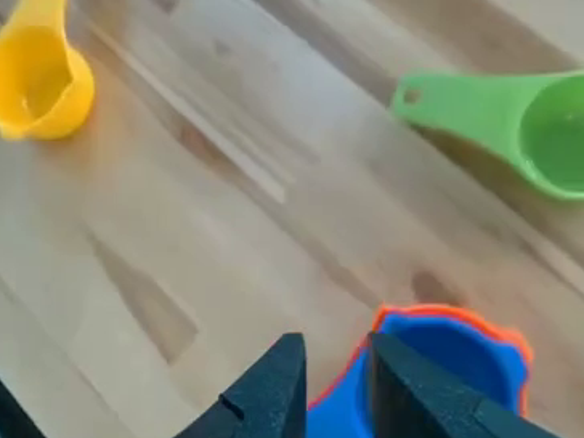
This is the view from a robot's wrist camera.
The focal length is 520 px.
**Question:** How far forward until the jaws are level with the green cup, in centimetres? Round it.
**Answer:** 20 cm.

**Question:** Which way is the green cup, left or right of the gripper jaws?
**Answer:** Right.

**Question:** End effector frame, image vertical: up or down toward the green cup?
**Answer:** Up.

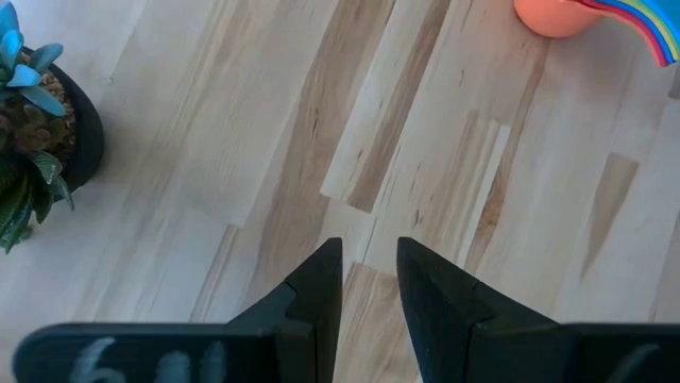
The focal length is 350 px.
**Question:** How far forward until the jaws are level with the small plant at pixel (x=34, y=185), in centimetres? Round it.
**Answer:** 7 cm.

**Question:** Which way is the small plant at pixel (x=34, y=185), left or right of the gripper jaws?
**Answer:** Left.

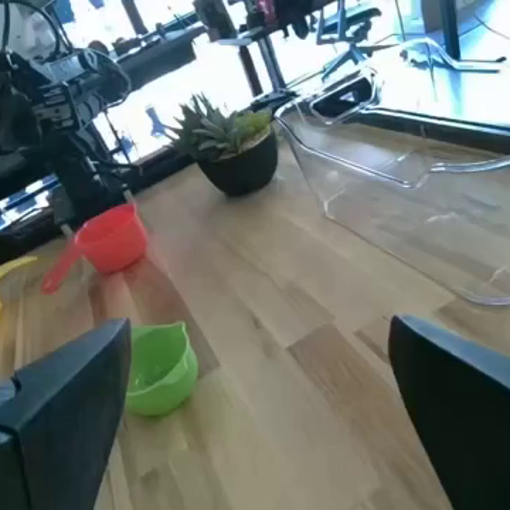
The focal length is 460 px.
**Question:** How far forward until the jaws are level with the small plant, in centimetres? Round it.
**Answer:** 44 cm.

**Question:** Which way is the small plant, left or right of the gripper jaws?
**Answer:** Left.

